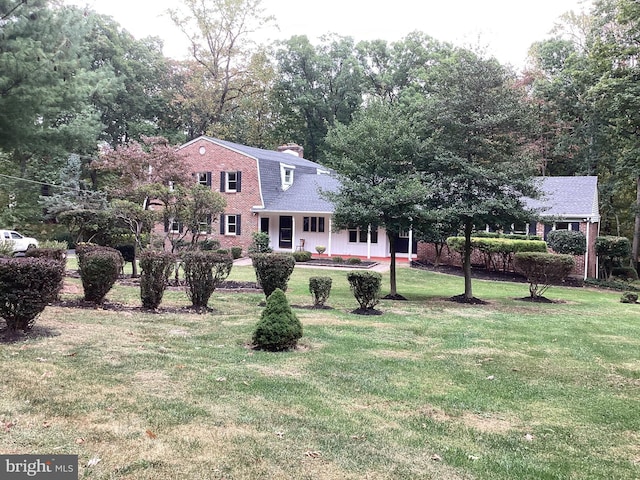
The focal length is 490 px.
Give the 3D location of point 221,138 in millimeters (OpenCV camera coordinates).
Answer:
(-7546, -7776, 37750)

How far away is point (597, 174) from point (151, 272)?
30319 millimetres

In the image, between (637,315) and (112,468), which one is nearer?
(112,468)

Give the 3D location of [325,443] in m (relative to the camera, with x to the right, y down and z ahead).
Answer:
(0.04, 1.54, 3.73)

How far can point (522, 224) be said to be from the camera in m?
13.9

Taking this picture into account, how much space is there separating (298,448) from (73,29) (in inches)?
369

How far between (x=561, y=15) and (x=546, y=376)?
110ft

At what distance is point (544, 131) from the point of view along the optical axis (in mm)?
31422

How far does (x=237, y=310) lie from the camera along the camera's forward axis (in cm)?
1020

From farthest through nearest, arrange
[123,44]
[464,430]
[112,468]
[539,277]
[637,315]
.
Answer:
[123,44]
[539,277]
[637,315]
[464,430]
[112,468]

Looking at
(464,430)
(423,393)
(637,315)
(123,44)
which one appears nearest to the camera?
(464,430)

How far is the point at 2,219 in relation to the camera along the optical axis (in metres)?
27.0

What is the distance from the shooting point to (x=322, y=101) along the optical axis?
40438 millimetres

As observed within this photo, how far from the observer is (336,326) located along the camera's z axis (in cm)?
882

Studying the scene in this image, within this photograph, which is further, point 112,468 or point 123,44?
point 123,44

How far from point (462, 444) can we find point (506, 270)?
19020 millimetres

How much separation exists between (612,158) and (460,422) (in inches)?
1217

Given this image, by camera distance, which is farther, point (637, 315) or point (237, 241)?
point (237, 241)

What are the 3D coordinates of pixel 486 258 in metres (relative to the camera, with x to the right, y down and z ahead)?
(7.45, 0.83, 22.05)

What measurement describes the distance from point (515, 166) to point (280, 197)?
16.5 m

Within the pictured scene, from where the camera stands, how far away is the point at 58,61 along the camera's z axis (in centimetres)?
925

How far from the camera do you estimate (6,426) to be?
11.8 feet

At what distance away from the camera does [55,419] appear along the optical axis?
3.82 meters
